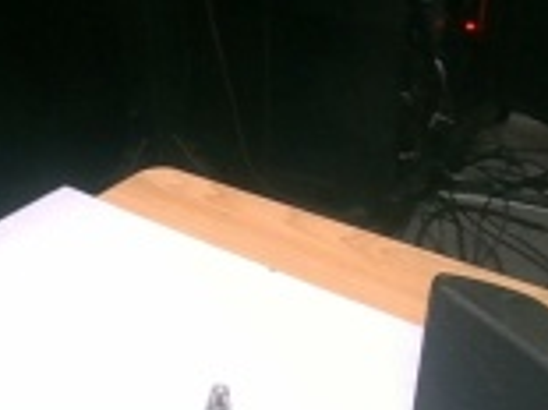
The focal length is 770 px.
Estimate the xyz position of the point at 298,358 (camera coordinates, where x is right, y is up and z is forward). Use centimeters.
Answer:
(1.2, -8.3, 42.2)

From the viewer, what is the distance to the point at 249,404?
0.390 metres

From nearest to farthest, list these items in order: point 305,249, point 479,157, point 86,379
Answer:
1. point 86,379
2. point 305,249
3. point 479,157

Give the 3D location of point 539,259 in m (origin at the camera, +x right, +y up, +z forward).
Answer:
(0.547, -0.123, 1.801)

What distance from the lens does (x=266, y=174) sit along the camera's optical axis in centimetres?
175.9

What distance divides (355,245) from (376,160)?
1.198 metres

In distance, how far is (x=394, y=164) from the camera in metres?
1.759

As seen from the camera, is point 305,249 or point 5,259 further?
point 305,249

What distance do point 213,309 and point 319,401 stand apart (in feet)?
0.312

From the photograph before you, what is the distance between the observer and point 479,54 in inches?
80.33

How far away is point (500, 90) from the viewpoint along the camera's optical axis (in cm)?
205.0

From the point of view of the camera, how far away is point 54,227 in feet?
1.779

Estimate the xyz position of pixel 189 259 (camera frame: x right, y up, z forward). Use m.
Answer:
(-0.056, -0.036, 0.506)

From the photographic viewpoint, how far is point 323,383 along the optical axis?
406 mm

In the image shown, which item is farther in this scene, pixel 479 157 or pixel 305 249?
pixel 479 157

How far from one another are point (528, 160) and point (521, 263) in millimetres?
443

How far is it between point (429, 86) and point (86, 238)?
146.5 cm

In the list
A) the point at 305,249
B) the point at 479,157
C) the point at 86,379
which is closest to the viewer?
the point at 86,379

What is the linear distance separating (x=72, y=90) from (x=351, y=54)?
69.6cm

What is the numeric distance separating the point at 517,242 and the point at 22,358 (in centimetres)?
159.9

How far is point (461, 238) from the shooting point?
1.874m

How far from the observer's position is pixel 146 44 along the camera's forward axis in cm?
123.5
